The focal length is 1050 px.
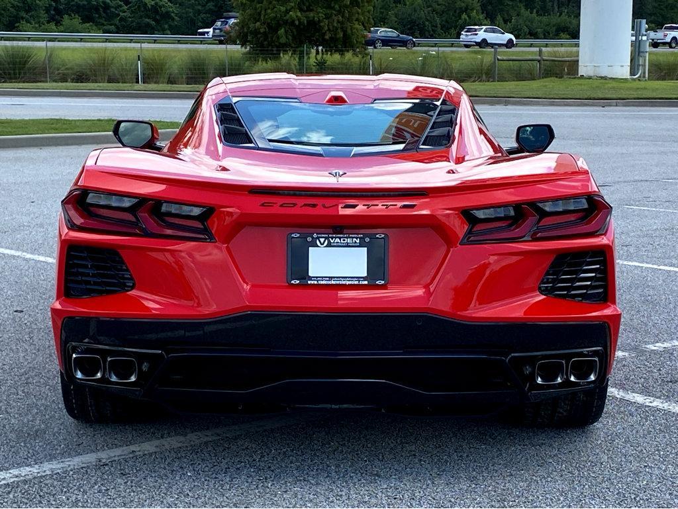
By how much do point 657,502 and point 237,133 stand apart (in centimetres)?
220

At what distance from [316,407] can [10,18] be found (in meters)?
76.5

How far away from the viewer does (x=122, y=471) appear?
375 centimetres

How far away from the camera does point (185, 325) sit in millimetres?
3473

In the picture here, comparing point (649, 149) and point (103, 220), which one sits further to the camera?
point (649, 149)

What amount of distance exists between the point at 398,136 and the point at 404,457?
1.35 m

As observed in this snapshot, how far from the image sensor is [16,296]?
21.5 ft

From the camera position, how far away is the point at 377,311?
343cm

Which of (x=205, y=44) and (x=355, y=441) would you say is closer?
(x=355, y=441)

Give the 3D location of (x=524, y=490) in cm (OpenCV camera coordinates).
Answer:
(64, 82, 362)

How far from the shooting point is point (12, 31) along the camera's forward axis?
74.4 metres

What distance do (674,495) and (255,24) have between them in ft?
120

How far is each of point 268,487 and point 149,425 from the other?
0.84 meters

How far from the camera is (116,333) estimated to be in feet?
11.6

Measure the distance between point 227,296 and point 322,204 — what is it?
44 cm

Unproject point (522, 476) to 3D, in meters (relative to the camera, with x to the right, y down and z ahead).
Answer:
(0.66, 0.80, 3.75)

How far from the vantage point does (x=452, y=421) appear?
4383 millimetres

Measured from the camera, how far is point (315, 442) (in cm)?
409

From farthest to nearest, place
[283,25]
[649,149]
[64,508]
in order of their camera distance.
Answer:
1. [283,25]
2. [649,149]
3. [64,508]

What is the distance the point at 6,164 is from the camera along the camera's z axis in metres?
13.8

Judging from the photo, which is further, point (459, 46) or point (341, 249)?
point (459, 46)

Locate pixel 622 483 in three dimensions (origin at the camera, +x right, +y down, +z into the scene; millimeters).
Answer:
(999, 808, 3688)

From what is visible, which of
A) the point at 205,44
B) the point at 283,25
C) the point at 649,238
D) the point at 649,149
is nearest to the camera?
the point at 649,238
